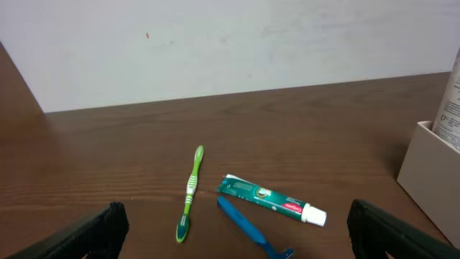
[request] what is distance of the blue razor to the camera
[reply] It's 11.0 in away.
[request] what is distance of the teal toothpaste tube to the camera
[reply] It's 12.4 in away.
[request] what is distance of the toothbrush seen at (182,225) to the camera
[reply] It's 10.8 in away.
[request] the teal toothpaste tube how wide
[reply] Looks like 0.8 in.
